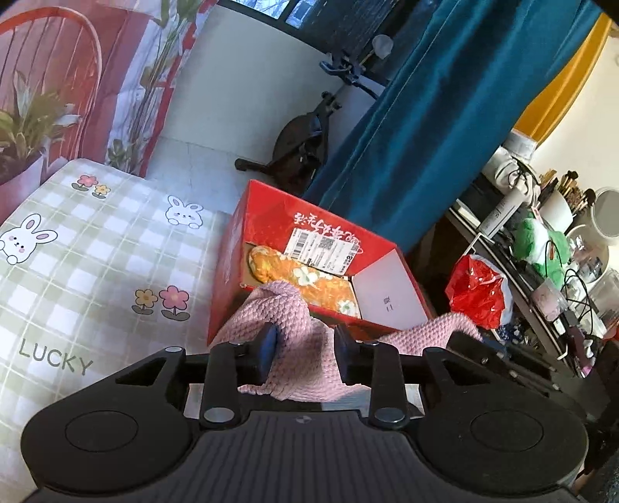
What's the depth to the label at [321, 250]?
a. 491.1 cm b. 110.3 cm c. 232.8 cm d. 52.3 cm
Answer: d
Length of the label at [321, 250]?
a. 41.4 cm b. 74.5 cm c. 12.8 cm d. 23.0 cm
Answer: c
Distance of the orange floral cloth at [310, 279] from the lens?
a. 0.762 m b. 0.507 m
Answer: b
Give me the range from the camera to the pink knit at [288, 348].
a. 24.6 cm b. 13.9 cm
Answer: b
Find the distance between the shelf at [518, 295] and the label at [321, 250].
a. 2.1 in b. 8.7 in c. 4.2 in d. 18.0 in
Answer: d
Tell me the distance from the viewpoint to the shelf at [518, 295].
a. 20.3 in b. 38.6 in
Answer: a
